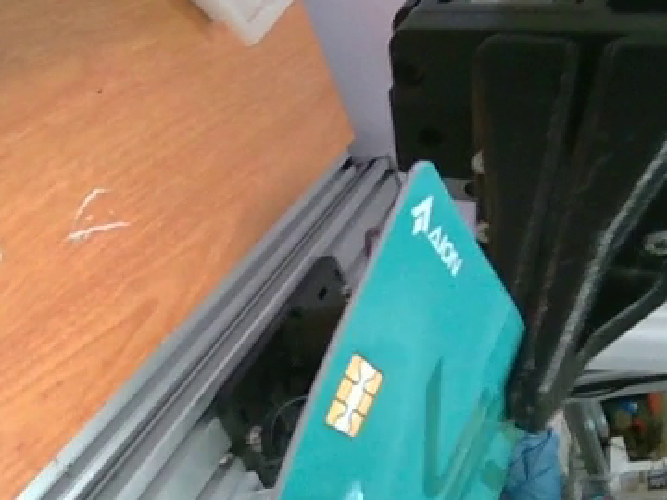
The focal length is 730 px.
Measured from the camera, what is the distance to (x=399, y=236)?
0.290 feet

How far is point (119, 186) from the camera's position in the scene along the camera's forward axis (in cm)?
38.5

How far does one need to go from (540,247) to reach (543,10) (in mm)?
62

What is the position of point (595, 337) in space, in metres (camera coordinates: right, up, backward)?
(0.053, -0.018, -0.151)

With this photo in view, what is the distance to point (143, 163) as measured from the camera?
1.335 ft

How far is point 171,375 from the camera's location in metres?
0.385

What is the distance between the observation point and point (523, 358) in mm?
126

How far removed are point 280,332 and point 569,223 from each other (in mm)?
352

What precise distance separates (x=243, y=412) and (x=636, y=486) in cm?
85.6

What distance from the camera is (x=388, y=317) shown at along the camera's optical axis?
0.298 ft

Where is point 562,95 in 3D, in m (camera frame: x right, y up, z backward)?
(0.046, 0.031, -0.151)

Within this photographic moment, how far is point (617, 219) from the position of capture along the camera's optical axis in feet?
0.443

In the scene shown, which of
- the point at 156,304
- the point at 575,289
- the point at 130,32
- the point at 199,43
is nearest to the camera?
the point at 575,289

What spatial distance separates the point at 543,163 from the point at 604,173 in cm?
1.1

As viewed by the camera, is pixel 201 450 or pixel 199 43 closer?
pixel 201 450

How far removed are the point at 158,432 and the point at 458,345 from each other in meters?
0.289

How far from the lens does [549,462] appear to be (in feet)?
2.587

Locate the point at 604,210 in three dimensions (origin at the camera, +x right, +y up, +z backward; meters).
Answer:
(0.049, 0.007, -0.135)

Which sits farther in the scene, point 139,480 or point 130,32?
point 130,32

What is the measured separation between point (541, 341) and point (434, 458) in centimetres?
3.1

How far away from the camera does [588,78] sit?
154mm

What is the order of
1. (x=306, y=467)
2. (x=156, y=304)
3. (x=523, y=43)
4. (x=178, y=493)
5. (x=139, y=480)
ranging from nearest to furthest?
(x=306, y=467), (x=523, y=43), (x=139, y=480), (x=178, y=493), (x=156, y=304)

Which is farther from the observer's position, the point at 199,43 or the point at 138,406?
the point at 199,43
